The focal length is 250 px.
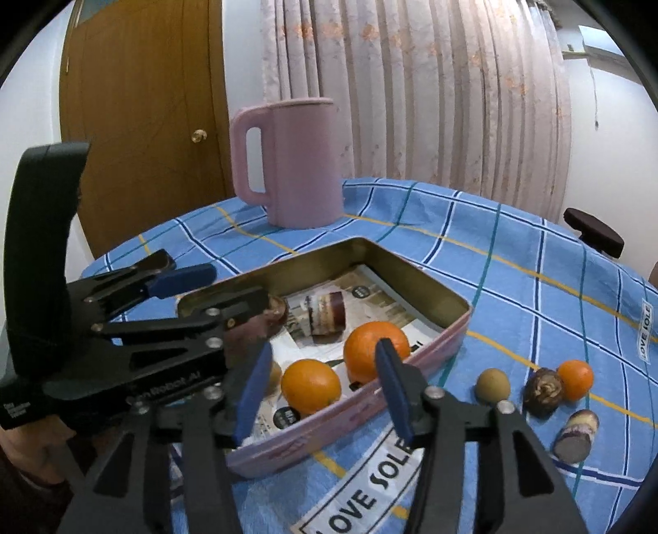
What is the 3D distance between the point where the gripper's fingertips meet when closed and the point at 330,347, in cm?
7.2

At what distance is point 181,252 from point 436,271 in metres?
0.372

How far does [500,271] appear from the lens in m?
0.263

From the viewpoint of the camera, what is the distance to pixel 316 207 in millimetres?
393

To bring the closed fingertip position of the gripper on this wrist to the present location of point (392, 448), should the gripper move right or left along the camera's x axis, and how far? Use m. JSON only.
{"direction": "right", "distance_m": 0.043}

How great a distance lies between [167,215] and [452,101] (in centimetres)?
143.2

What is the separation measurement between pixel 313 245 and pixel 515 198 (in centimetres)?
175.9

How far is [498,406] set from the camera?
6.1cm

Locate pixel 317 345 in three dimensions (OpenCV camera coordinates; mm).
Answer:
(-3, 52, 202)

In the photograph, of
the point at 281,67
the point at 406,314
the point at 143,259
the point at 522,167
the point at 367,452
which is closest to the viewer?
the point at 367,452

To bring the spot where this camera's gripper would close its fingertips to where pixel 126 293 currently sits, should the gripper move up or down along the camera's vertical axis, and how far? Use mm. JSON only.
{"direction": "up", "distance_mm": 29}

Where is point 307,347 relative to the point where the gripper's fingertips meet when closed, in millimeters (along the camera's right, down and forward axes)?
(-12, 17, 71)

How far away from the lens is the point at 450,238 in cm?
32.5

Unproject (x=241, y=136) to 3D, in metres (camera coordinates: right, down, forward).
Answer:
(-0.117, -0.210, 0.311)

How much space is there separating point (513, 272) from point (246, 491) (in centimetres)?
35.5

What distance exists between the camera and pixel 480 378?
0.143 meters

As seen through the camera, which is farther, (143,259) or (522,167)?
(522,167)

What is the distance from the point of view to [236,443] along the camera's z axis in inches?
2.38

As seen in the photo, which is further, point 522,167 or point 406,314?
point 522,167

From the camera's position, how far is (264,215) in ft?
1.525

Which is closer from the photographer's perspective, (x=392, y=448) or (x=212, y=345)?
(x=212, y=345)

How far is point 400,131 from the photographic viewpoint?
961mm

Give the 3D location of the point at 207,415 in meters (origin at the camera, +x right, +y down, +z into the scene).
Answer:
(-0.034, 0.040, 0.062)

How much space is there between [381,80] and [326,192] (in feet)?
2.676

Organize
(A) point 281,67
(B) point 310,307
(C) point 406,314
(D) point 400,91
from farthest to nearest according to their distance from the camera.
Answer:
(D) point 400,91, (A) point 281,67, (C) point 406,314, (B) point 310,307

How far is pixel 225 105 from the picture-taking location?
789mm

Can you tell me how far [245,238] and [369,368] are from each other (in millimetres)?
301
